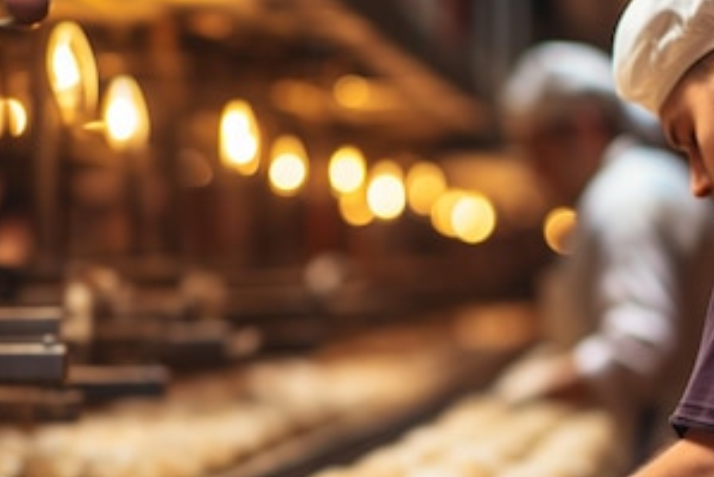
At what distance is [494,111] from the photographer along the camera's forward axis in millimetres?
9751

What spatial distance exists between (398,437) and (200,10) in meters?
2.13

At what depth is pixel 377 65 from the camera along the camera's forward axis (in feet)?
22.6

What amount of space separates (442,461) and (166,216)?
2.43 metres

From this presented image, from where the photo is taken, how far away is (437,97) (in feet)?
26.6

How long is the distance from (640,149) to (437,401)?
9.31 ft

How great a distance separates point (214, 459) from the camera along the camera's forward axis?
5289 mm

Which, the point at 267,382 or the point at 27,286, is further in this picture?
the point at 267,382

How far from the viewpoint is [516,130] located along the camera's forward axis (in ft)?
21.8

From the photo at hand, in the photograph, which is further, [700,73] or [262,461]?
[262,461]

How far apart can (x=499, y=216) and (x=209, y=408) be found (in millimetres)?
9487

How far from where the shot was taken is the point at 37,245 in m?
4.84

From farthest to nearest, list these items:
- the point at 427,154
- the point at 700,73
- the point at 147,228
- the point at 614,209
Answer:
the point at 427,154 → the point at 147,228 → the point at 614,209 → the point at 700,73

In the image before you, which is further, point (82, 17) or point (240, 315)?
point (240, 315)

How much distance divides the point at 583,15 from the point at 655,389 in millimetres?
8818

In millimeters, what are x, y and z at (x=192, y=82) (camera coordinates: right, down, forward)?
(-610, -578, 6380)

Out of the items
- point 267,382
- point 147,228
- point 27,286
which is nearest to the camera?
point 27,286

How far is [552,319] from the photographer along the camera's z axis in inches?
272

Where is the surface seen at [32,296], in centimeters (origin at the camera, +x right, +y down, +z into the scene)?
(-88, 16, 463)

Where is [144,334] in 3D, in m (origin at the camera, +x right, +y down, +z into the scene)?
(-0.64, 0.29, 5.15)

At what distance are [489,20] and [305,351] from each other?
13.6ft

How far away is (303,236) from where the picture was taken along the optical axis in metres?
8.60

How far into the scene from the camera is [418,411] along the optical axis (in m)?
7.71
